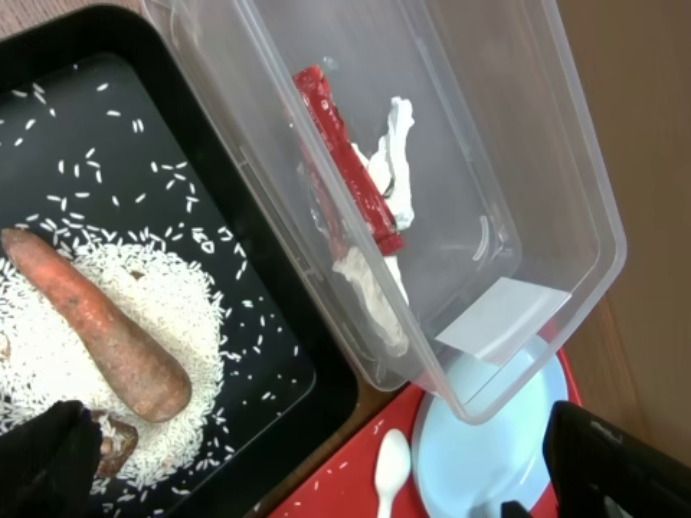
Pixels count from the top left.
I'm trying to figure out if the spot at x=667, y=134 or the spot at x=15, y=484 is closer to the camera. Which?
spot at x=15, y=484
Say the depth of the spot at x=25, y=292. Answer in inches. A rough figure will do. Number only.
9
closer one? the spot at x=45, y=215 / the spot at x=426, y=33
spot at x=45, y=215
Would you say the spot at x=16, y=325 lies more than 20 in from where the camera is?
Nope.
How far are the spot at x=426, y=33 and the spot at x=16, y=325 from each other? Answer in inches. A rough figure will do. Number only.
13
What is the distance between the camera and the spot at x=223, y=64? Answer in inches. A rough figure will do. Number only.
10
